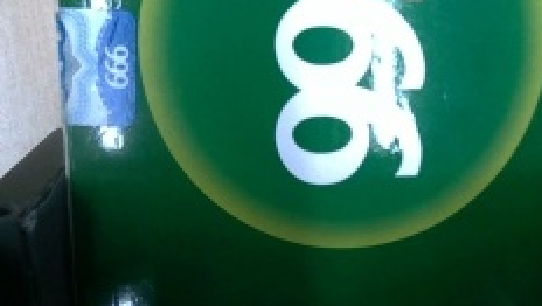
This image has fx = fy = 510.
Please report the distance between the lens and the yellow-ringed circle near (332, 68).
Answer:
57 mm
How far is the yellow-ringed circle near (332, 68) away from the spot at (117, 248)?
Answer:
34 mm
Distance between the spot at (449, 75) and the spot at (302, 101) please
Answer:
17 mm
